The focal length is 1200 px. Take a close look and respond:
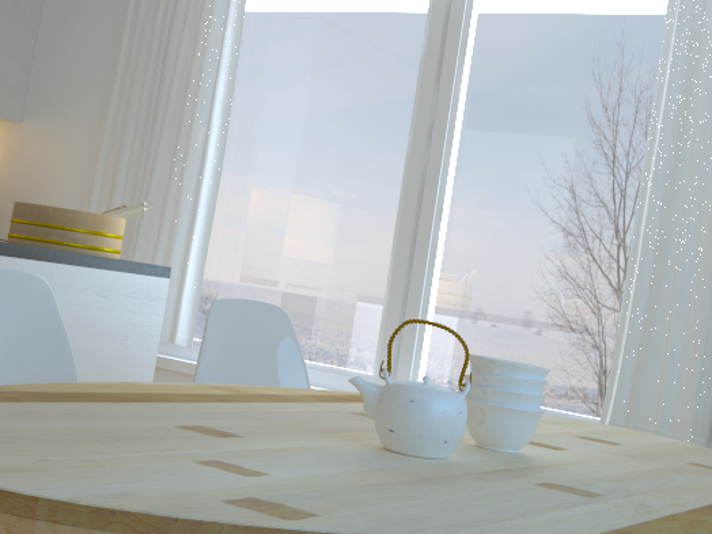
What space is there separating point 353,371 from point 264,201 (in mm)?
894

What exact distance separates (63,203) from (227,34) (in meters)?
1.23

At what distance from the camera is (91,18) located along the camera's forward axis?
19.4 ft

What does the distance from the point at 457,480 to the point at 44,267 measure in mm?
2239

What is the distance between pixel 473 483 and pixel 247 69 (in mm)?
4013

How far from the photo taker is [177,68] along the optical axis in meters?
5.45

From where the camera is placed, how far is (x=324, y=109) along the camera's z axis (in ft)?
17.2

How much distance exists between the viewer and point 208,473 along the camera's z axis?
57.0 inches

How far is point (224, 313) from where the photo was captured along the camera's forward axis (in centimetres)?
321

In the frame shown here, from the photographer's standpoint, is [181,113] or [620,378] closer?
[620,378]

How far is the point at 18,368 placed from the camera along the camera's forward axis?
2636mm

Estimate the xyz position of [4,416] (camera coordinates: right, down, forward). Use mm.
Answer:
(-478, 202, 1649)

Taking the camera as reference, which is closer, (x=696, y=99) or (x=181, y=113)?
(x=696, y=99)

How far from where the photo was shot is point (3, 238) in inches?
239

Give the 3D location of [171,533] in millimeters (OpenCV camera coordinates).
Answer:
(-178, 257, 1182)

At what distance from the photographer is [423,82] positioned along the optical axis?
4.96 meters

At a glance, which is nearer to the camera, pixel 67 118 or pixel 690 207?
pixel 690 207

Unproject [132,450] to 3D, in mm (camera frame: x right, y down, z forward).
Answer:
(-282, 230, 1531)

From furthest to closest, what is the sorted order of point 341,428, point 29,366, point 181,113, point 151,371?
point 181,113 > point 151,371 > point 29,366 > point 341,428

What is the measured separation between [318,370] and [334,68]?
4.30ft

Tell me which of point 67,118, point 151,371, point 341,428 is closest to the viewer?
point 341,428

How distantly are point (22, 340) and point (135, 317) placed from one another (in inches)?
53.9

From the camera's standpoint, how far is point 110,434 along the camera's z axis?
5.38 ft
